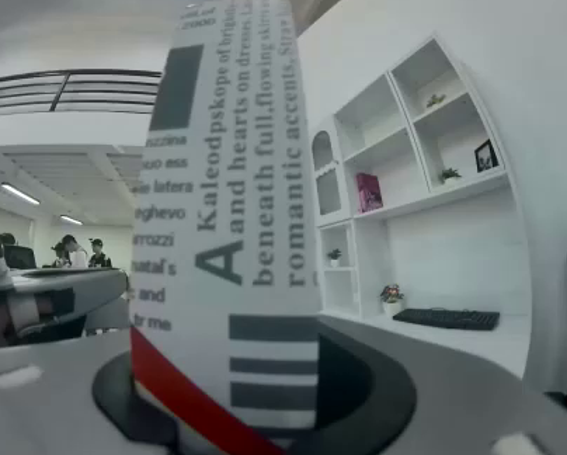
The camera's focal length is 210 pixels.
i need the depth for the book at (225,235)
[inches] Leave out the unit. 2.3
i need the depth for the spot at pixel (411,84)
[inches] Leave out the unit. 35.0
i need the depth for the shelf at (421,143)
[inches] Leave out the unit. 30.4
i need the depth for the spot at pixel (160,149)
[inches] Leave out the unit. 2.4
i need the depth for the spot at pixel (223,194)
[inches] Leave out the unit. 2.4
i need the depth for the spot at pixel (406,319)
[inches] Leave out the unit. 34.6
